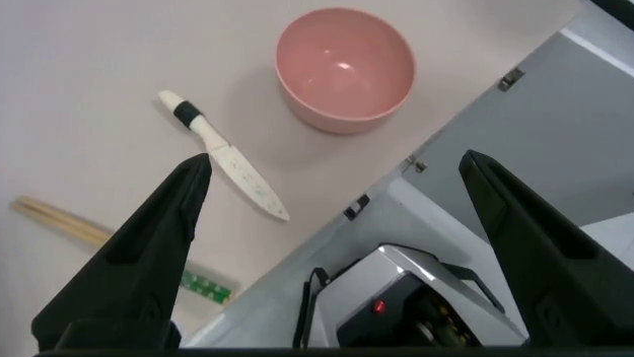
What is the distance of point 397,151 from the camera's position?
0.40 meters

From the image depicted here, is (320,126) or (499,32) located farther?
(499,32)

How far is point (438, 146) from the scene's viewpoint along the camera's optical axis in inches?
35.51

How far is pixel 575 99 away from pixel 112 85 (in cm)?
73.7

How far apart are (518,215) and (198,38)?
446 mm

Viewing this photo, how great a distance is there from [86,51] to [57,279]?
0.915 feet

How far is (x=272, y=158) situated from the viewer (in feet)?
1.23

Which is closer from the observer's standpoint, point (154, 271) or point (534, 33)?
point (154, 271)

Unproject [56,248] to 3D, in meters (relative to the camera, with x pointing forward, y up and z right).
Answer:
(0.314, -0.068, -0.252)

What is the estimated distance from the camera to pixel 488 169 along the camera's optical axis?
115mm

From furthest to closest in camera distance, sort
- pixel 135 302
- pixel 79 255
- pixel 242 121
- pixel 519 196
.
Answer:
pixel 242 121 > pixel 79 255 > pixel 519 196 > pixel 135 302

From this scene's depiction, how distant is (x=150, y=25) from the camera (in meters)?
0.44

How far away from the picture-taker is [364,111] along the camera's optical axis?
1.325 feet

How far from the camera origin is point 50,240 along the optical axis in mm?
317

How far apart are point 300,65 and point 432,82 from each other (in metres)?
0.18

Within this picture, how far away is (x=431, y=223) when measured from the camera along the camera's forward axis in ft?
3.87

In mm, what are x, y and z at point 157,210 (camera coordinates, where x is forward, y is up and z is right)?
(97, -9, -47)

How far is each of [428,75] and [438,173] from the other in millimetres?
593

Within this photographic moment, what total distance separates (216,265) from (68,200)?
0.17 meters

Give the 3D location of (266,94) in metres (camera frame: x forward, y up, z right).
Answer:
(0.408, 0.103, -0.063)

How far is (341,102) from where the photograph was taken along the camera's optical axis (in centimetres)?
41.1

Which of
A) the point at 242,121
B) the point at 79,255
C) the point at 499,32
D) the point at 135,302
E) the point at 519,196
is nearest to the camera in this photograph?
the point at 135,302

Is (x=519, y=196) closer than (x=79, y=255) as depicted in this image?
Yes
